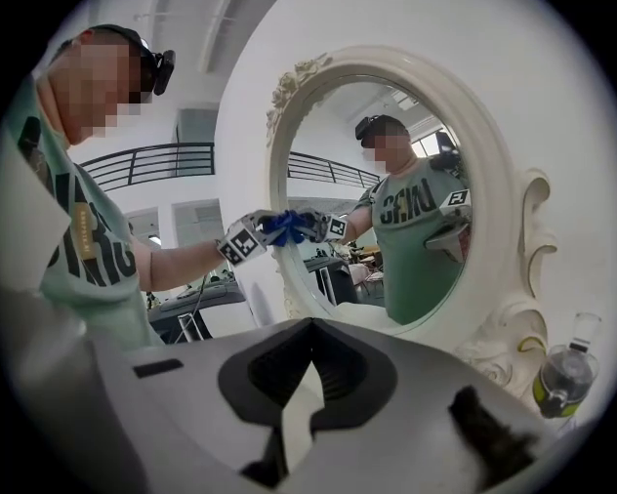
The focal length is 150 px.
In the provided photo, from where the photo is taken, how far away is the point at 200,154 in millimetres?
2221

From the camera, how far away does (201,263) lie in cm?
33.8

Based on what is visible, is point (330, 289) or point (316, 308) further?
point (330, 289)

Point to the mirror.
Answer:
[388, 192]

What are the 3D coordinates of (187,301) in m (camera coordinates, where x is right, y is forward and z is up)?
(-0.606, 0.600, -0.272)

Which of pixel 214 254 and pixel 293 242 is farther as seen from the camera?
pixel 293 242

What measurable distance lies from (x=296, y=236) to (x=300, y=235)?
13 mm

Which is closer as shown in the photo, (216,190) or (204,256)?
(204,256)

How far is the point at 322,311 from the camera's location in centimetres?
38.6

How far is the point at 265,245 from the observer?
15.60 inches

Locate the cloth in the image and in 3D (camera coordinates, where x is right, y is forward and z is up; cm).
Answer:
(280, 226), at (-8.0, 41.4, 6.0)

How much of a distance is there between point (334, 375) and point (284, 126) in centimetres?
51.0

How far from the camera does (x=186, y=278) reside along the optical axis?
32.7 cm

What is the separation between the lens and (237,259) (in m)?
0.305

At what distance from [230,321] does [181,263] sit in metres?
0.507

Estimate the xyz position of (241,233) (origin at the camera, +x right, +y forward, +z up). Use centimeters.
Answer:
(-15.1, 31.6, 3.0)

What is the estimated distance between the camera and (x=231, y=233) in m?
0.299

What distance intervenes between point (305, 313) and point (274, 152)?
0.500 metres

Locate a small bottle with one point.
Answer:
[561,382]

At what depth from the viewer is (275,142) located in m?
0.376
